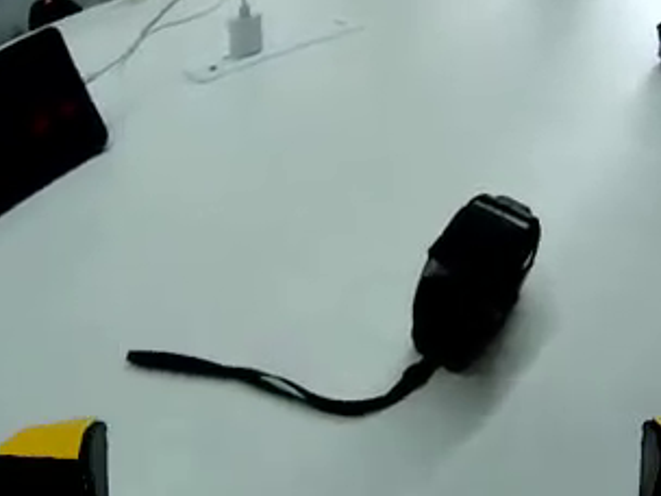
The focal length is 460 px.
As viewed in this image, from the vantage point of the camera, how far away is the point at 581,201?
0.360m

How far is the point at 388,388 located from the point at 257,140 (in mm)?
274

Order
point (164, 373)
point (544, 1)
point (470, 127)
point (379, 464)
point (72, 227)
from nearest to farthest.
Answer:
point (379, 464), point (164, 373), point (72, 227), point (470, 127), point (544, 1)

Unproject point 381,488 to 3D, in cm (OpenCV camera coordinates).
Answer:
(2.2, 12.2, 21.1)

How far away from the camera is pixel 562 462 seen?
209mm

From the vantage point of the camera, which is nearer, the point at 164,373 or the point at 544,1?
the point at 164,373

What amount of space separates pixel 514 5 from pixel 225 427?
92.5cm

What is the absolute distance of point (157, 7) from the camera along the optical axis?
0.791 meters

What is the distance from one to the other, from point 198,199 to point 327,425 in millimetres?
217

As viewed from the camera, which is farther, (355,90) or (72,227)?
(355,90)

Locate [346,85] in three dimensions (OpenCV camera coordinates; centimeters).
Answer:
(1.6, -18.6, 50.7)

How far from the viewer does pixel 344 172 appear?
391 millimetres

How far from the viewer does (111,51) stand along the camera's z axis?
0.632 meters

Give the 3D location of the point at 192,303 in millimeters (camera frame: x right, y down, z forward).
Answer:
(-93, 37, 297)

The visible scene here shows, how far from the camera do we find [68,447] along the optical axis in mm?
89

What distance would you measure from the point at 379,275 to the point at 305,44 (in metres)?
0.428

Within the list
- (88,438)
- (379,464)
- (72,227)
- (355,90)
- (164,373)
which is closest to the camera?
(88,438)

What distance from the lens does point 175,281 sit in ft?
1.019

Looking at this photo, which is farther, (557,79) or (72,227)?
(557,79)

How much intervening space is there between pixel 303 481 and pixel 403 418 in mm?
64

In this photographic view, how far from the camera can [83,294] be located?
11.87 inches

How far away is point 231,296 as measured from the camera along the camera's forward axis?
30.1 centimetres

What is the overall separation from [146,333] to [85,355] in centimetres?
4.6
